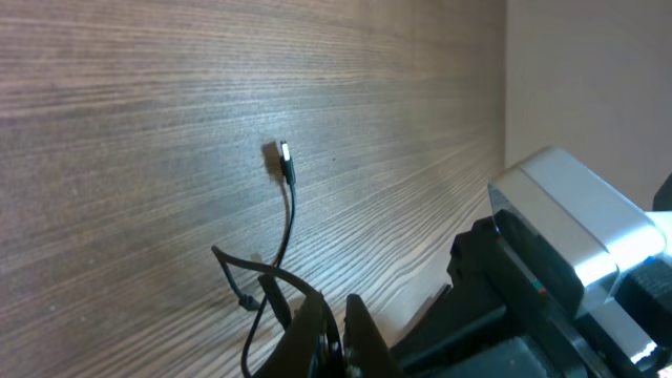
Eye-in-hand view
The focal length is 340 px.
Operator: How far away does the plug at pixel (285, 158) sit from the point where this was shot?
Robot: Its depth is about 26.7 centimeters.
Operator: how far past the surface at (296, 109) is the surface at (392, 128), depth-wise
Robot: That's about 12.0 centimeters.
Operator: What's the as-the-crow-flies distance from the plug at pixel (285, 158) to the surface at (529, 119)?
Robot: It's about 70.6 centimeters.
